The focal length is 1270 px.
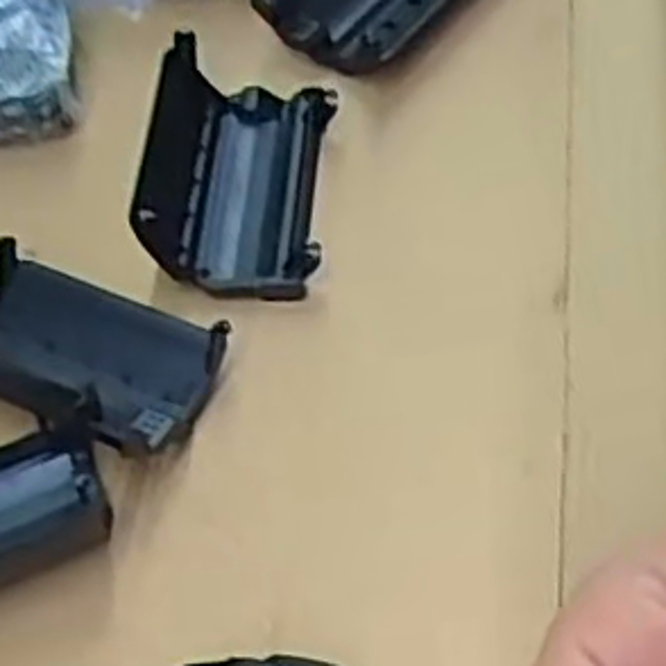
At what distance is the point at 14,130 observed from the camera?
37.3cm

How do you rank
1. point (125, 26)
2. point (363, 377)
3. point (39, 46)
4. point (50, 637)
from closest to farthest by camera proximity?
point (50, 637) < point (363, 377) < point (39, 46) < point (125, 26)

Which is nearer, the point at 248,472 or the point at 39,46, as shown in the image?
the point at 248,472

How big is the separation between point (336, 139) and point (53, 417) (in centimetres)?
12.5

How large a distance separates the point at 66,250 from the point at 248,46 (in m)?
0.092

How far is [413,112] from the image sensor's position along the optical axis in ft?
1.238

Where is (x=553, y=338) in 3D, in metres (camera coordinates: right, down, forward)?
(0.055, 0.002, 0.314)

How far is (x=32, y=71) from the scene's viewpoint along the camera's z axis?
364 millimetres

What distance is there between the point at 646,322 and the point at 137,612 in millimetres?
155

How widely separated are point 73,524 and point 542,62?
7.75 inches

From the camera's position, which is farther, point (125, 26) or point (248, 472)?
point (125, 26)

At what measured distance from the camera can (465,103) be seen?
0.380 metres

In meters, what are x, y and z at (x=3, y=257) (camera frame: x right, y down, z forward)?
(-0.085, -0.019, 0.338)

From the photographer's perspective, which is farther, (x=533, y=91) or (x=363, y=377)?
(x=533, y=91)

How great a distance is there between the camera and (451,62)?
0.382 metres

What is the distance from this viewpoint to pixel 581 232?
34.8 centimetres

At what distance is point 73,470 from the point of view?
299mm

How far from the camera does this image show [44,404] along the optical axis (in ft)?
0.968

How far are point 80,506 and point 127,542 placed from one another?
0.046ft

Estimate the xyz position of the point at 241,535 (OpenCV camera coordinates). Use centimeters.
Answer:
(-2.1, 4.7, 28.9)

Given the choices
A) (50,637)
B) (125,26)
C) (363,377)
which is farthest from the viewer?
(125,26)

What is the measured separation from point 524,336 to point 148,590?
0.111 meters

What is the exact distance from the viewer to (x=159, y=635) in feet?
0.903
